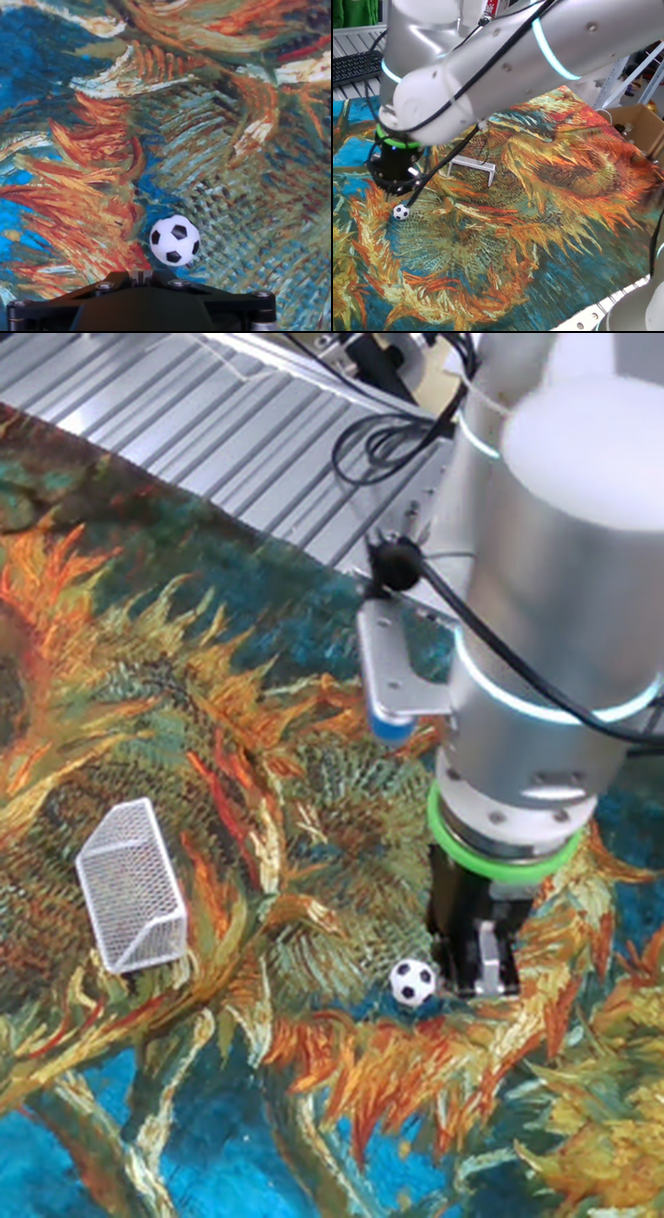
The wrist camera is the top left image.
How wide is the soccer ball at (175, 241), so I know how far to open the claw? Round it. Answer: About 0.03 metres
Along the viewing direction, how far away is the soccer ball at (175, 241)? Round it. Answer: About 0.28 metres
